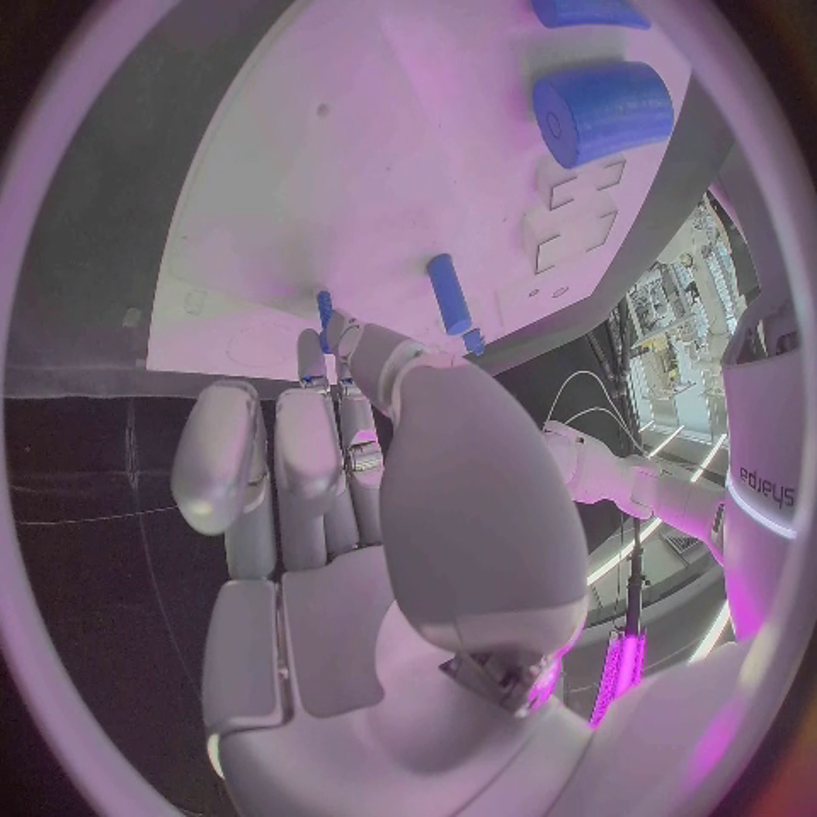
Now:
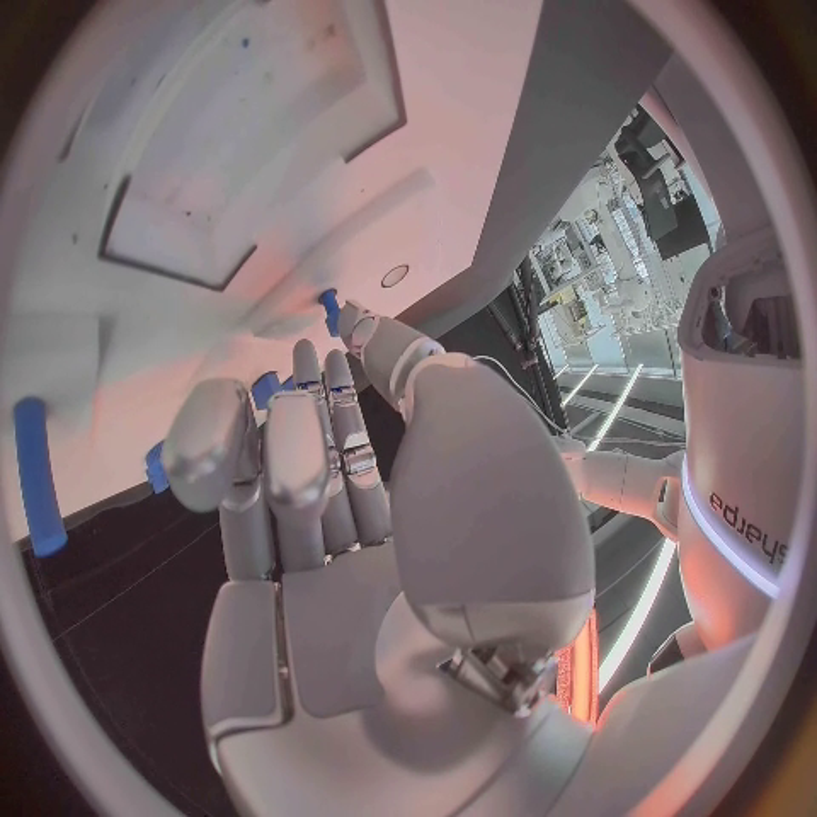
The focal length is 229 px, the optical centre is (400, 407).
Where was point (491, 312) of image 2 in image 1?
[589, 342]
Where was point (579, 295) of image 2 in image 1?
[672, 344]
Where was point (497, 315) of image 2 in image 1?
[595, 345]
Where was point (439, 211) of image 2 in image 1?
[589, 264]
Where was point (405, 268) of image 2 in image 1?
[564, 289]
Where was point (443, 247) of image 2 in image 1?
[582, 281]
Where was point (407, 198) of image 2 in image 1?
[581, 257]
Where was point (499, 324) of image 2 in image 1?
[595, 353]
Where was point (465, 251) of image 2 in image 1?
[590, 285]
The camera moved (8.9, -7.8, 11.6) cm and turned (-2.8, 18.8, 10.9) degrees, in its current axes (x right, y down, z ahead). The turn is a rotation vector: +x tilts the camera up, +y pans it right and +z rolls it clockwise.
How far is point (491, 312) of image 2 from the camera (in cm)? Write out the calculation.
Match in image 1: (589, 342)
Lens distortion: too large to triangulate
Depth ≈ 66.2 cm
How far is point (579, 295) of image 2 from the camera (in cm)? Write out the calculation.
Match in image 1: (672, 344)
Lens distortion: too large to triangulate
Depth ≈ 267.2 cm
